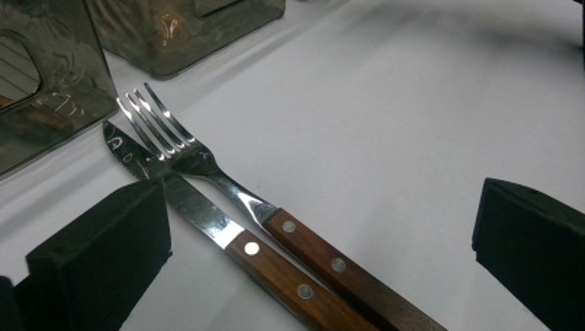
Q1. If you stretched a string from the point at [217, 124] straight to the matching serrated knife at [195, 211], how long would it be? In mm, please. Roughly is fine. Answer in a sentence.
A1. I'd say 66 mm.

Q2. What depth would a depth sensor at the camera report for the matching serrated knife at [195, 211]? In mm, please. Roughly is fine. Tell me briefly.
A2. Approximately 143 mm.

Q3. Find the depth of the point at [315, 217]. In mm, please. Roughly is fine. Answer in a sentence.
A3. Its depth is about 157 mm.

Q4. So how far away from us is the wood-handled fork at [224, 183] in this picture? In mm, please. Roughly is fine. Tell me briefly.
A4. Roughly 159 mm.

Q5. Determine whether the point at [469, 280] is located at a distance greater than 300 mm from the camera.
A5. no

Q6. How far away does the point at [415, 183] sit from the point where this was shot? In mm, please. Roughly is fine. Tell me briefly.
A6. 180 mm or so.

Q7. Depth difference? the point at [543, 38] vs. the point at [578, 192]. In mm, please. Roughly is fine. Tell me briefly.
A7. 148 mm.

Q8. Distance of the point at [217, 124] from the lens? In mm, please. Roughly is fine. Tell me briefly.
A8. Approximately 191 mm.

